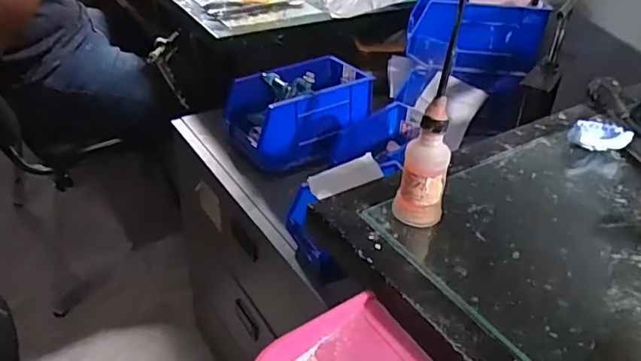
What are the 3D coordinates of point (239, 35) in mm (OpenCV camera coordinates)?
(-132, -236, 854)

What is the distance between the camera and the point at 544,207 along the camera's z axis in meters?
0.496

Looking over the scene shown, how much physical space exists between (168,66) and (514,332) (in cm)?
85.4

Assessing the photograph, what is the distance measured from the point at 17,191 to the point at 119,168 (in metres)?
0.305

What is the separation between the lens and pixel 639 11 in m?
0.786

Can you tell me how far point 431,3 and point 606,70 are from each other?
283 millimetres

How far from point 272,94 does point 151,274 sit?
71.7 centimetres

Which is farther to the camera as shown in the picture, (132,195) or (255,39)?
(132,195)

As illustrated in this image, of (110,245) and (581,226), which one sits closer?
(581,226)

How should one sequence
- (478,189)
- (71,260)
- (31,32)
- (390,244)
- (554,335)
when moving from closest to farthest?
(554,335)
(390,244)
(478,189)
(31,32)
(71,260)

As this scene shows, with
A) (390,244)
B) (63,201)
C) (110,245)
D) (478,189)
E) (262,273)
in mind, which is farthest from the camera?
(110,245)

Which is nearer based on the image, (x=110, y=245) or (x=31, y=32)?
(x=31, y=32)

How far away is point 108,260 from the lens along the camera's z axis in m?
1.490

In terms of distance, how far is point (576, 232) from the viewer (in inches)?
18.43

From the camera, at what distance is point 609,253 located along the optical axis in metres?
0.448

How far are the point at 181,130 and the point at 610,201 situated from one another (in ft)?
2.153

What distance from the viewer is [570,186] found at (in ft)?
1.719

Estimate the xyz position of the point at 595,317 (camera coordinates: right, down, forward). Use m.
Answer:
(0.204, 0.101, 0.390)

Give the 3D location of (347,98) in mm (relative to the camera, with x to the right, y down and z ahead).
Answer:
(43, -130, 830)

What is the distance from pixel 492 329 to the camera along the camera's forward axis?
375 millimetres

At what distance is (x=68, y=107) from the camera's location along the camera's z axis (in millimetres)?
1090

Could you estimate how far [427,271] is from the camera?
41.9 cm

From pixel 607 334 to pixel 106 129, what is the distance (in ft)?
3.522
